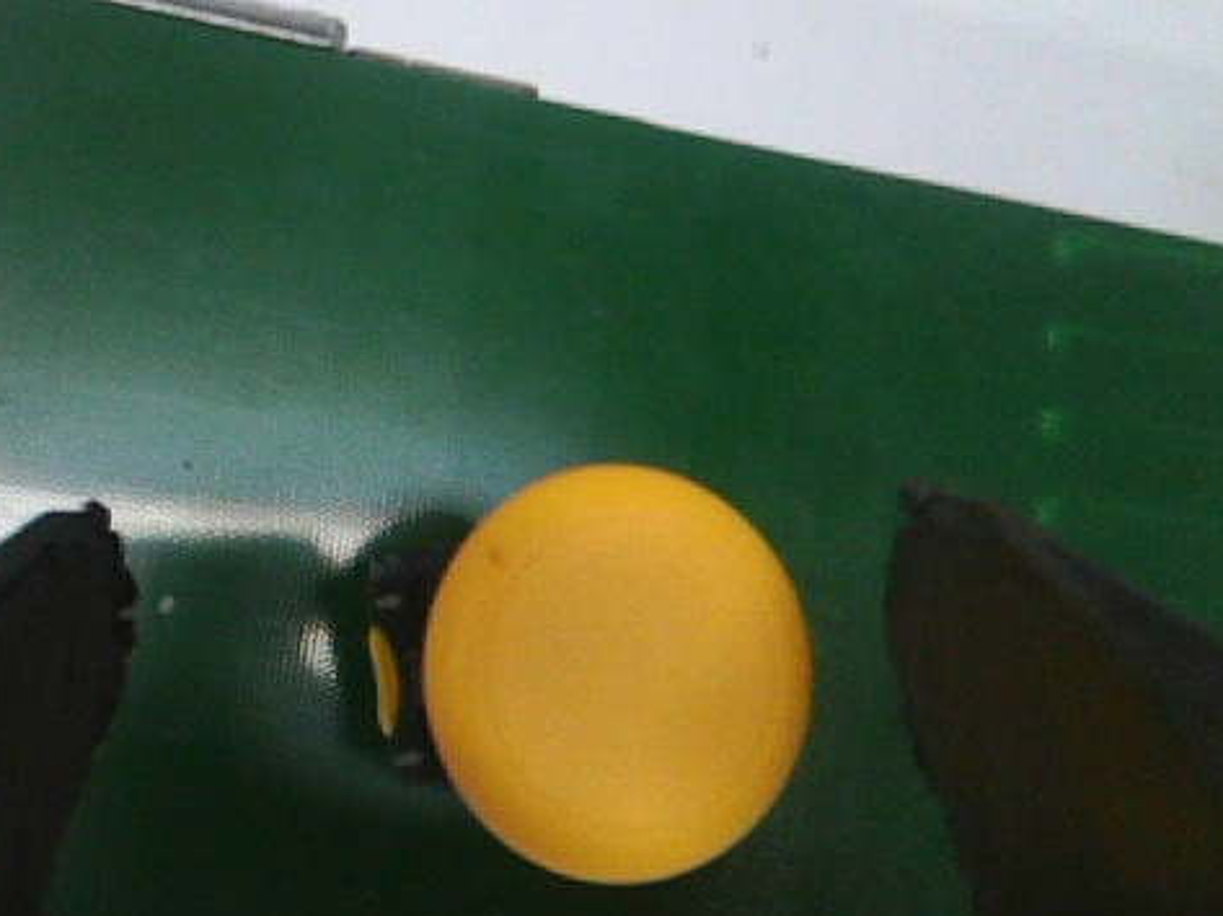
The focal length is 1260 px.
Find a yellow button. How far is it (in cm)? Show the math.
Location: (616, 648)
Edge pixels: (617, 467), (617, 881)
Size in pixels = 881 - 467 = 414 px
Physical size ≈ 3.9 cm
Depth = focal length · physical size / size in pixels = 1260 · 3.9 / 414 = 11.9 cm
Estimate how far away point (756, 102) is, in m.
0.29
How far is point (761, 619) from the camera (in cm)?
12.7
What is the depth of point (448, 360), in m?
0.20
